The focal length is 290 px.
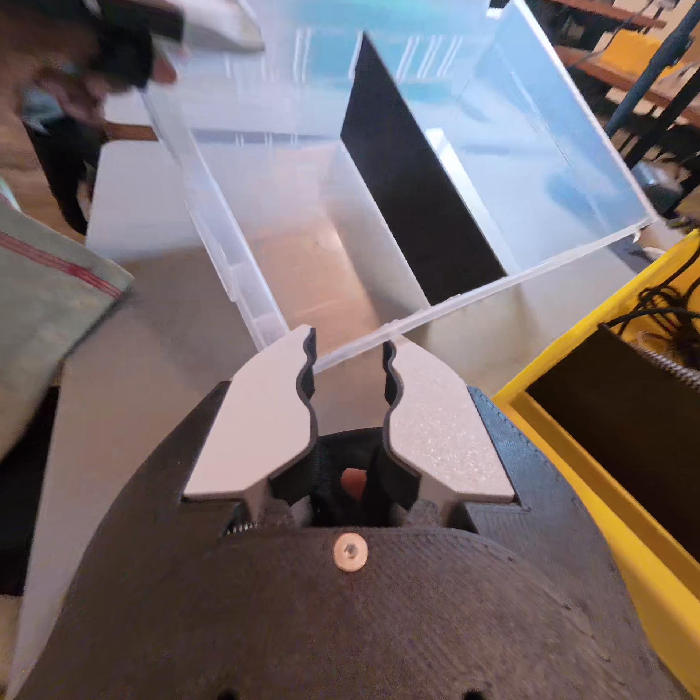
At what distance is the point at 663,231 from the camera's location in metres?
0.441

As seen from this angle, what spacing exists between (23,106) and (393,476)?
0.877 feet

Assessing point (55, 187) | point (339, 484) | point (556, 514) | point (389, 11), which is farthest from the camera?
point (55, 187)

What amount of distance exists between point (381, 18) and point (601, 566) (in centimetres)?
30.6

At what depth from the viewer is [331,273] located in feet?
0.771

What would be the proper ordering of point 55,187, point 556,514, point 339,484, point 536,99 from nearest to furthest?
point 556,514 → point 339,484 → point 536,99 → point 55,187

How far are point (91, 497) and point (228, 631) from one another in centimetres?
15.3

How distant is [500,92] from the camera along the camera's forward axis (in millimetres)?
262

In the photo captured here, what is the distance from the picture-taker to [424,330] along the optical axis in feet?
0.804

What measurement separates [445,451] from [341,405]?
0.127m

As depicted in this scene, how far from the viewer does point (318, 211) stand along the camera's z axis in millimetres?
246

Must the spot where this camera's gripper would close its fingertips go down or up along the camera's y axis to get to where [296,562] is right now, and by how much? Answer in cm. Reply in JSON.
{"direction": "down", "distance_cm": 4.3}

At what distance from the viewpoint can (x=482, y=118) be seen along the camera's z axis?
0.908ft

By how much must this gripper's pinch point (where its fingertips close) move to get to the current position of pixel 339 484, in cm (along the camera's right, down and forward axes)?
(-0.5, 7.6, 0.4)

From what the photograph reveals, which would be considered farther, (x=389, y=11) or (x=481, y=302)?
(x=481, y=302)

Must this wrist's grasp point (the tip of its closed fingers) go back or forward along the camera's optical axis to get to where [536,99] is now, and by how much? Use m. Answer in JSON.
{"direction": "forward", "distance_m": 0.102}

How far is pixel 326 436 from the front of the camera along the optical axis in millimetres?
164

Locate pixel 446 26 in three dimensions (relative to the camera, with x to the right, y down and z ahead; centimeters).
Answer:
(7.4, -24.9, 22.6)

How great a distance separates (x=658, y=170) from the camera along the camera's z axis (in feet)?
1.318

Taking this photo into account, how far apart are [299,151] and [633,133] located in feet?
6.117

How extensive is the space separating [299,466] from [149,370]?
0.532ft

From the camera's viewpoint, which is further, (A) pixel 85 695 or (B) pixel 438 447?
(B) pixel 438 447

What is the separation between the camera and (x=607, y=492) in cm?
18.7

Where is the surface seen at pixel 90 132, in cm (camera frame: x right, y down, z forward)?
(-46.2, -38.8, 52.2)

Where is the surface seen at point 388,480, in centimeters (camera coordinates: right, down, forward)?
(1.0, 3.3, 7.5)

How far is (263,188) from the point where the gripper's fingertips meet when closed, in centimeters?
16.4

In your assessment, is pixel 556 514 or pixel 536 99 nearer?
pixel 556 514
